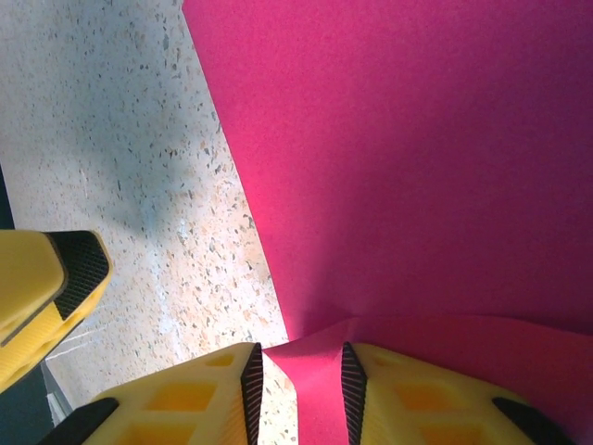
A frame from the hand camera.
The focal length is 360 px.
Prompt: Give an estimate of the distance between pixel (291, 158) and pixel (375, 110). (in inches) Roughly is fine. Leave out the unit.
Response: 1

Prompt: Work out how far pixel (375, 110) is from the camera's viewpoint. (in inches) Roughly is fine. Leave out the unit.
Response: 3

Prompt: For this image, determine the depth of pixel (141, 230). (in inches) Roughly is fine. Leave out the unit.
Response: 7

Prompt: I need to know if pixel (451, 220) is closer than 4.3 inches to the camera. Write 1 for yes and 0 for no.
Response: 1

Prompt: Camera distance of pixel (168, 298) (inches)? Roughly is fine. Leave out the unit.
Response: 7

Prompt: Seen from the camera, which is farther off, pixel (291, 158) or pixel (535, 313)?
Response: pixel (291, 158)

Prompt: Find the depth of pixel (345, 195). (in inches) Roughly is fine. Leave out the unit.
Response: 3

